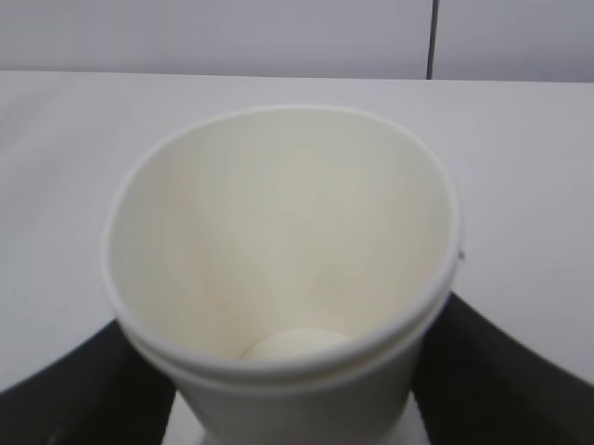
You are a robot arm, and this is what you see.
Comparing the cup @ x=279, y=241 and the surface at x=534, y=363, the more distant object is the cup @ x=279, y=241.
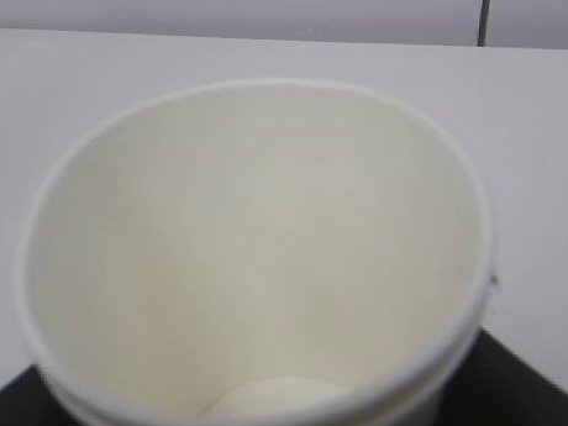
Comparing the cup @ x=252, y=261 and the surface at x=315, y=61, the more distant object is the surface at x=315, y=61.
